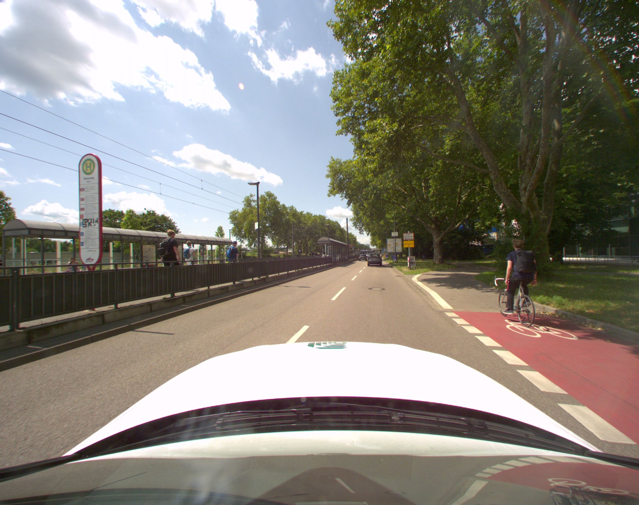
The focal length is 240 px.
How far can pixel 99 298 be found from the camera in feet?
15.7

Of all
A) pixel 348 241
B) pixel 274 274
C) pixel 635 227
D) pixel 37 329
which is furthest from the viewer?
pixel 348 241

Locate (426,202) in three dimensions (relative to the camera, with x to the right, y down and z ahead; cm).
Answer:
(1020, -477, 2389)

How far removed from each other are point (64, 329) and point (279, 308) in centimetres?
418

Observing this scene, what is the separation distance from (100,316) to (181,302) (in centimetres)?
195

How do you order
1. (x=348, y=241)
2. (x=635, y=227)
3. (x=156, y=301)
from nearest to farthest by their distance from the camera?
(x=156, y=301) < (x=635, y=227) < (x=348, y=241)

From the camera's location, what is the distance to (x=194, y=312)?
622cm

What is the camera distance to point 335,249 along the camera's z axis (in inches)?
1261

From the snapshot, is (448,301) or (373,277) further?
(373,277)

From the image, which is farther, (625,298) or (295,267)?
(295,267)

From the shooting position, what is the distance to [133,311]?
5272 mm

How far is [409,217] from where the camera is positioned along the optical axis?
3017cm

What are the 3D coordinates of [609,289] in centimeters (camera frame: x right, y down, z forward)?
(917, 121, 768)

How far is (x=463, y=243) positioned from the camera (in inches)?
1945

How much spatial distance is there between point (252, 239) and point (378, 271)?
153ft

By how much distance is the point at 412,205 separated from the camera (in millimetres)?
29113

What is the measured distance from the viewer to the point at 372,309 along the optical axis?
681cm

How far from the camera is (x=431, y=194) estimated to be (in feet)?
64.3

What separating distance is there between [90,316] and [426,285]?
11211 mm

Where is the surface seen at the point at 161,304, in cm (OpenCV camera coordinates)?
(-405, 132, 594)

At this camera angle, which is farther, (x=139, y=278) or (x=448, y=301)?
(x=448, y=301)

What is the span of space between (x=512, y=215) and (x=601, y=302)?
5816 millimetres

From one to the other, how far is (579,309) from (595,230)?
97.2ft
